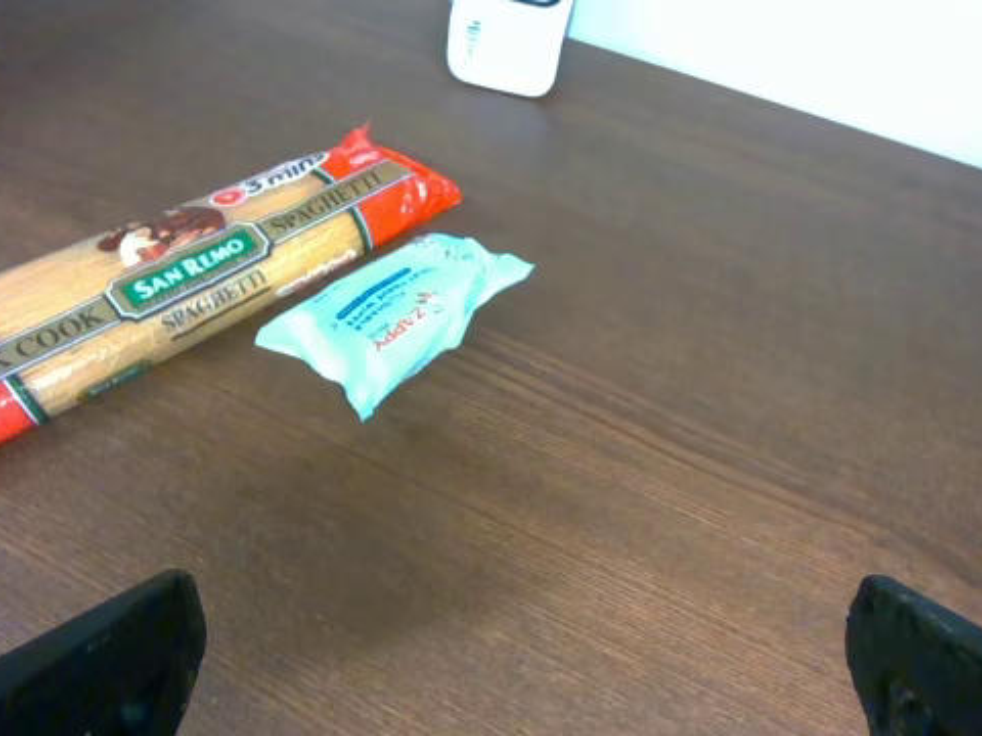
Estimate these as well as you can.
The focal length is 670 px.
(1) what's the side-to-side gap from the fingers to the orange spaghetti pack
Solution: 22.7 cm to the left.
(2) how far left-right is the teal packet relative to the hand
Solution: 6.8 cm to the left.
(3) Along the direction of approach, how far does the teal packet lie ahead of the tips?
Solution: 23.3 cm.
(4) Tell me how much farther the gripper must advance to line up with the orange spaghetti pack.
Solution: 19.4 cm.
